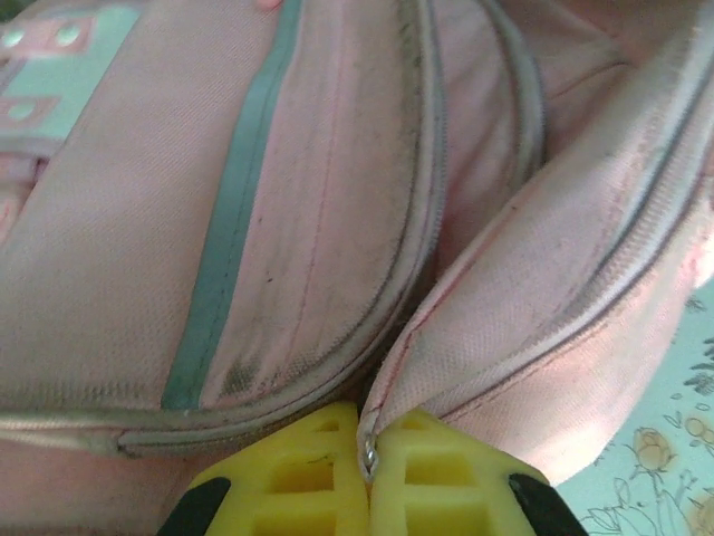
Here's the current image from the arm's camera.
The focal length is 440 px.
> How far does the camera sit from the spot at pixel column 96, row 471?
Roughly 116 mm
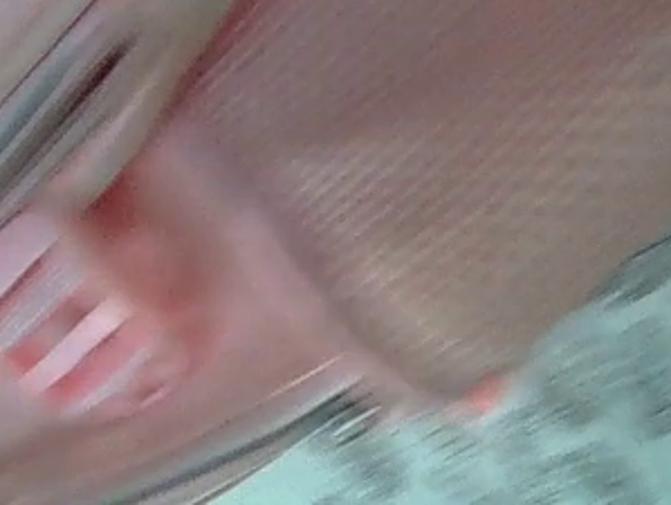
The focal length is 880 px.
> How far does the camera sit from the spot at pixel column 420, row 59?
Roughly 131 mm
